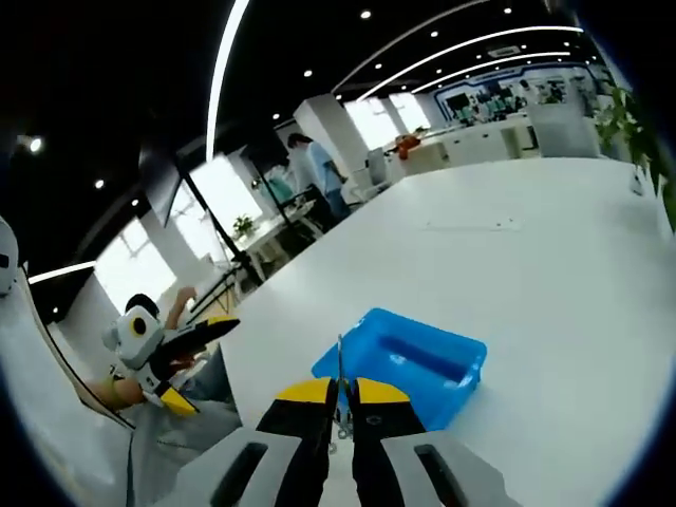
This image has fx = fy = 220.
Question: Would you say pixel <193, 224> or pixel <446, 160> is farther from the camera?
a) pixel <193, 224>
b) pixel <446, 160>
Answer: a) pixel <193, 224>

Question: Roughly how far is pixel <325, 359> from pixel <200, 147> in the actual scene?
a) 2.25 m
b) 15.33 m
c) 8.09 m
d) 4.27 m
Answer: d) 4.27 m

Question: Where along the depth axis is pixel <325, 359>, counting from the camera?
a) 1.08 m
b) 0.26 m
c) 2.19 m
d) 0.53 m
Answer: b) 0.26 m

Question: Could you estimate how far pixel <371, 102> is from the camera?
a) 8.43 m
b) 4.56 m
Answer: b) 4.56 m

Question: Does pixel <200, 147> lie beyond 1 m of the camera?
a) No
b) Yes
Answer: b) Yes

